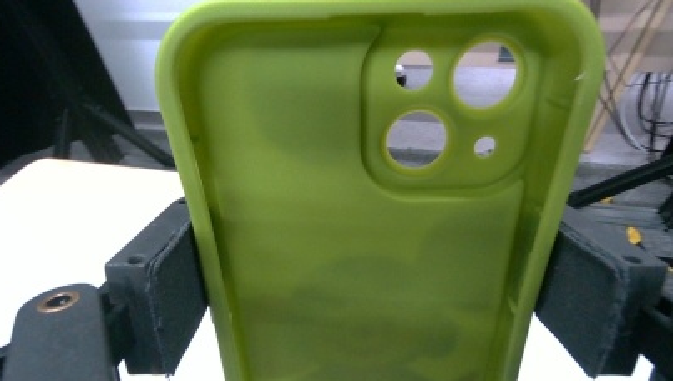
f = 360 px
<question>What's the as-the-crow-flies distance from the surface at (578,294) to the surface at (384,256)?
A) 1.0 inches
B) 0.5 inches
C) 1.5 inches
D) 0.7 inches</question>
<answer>C)</answer>
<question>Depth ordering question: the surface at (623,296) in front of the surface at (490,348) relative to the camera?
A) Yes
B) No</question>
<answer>A)</answer>
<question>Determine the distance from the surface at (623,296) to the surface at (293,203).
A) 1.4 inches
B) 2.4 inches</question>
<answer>B)</answer>
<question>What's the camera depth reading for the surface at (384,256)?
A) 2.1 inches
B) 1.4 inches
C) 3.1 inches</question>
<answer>C)</answer>
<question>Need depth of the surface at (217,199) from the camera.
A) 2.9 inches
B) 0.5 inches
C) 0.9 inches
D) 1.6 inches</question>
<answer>A)</answer>
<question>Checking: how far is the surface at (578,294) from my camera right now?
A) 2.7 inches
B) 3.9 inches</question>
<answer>A)</answer>
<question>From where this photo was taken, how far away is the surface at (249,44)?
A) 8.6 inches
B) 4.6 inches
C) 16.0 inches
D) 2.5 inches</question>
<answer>D)</answer>
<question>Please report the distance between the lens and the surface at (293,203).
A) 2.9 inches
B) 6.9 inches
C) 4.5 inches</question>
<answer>A)</answer>
